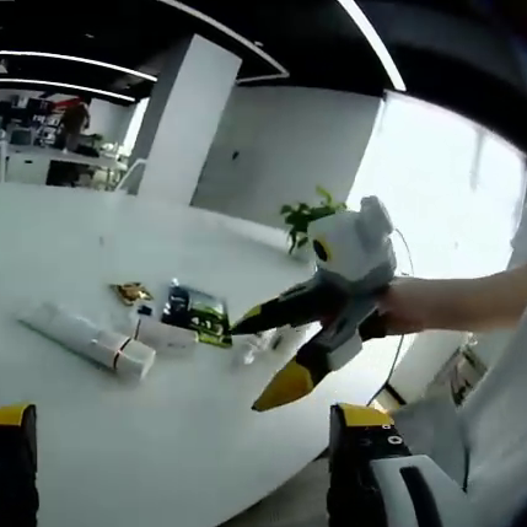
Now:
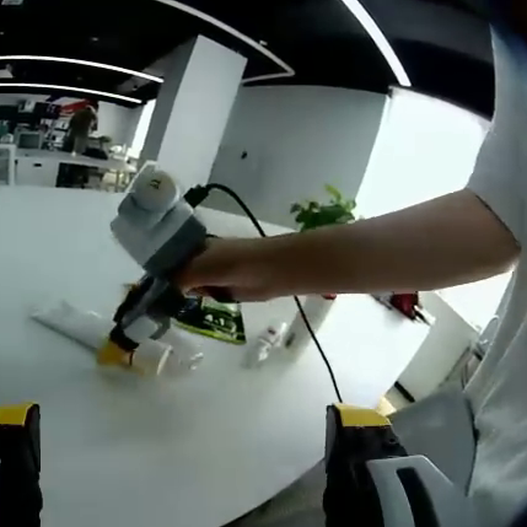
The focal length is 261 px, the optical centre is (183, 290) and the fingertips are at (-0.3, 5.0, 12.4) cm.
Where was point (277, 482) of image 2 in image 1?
[268, 483]
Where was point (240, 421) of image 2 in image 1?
[227, 425]
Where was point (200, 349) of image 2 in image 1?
[187, 352]
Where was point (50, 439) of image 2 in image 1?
[47, 440]
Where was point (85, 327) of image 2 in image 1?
[70, 330]
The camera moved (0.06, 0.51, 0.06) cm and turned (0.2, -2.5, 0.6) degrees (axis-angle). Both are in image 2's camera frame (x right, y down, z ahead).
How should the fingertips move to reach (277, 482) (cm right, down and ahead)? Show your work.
Match in image 1: (268, 483)
Lens distortion: too large to triangulate
Depth ≈ 20.1 cm
Right of the camera ≈ 9.6 cm
Down from the camera ≈ 19.7 cm
From the fingertips = (right, down, depth) − fingertips = (9.6, 19.7, 20.1) − (-0.3, 5.0, 12.4) = (9.9, 14.7, 7.7) cm
Would closing now pinch that exact spot? no
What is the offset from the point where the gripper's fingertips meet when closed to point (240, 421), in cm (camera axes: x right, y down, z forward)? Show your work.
Match in image 1: (227, 425)
Lens distortion: too large to triangulate
Depth ≈ 26.7 cm
Right of the camera ≈ 6.5 cm
Down from the camera ≈ 15.1 cm
From the fingertips = (right, down, depth) − fingertips = (6.5, 15.1, 26.7) − (-0.3, 5.0, 12.4) = (6.8, 10.1, 14.3) cm
Would closing now pinch that exact spot? no
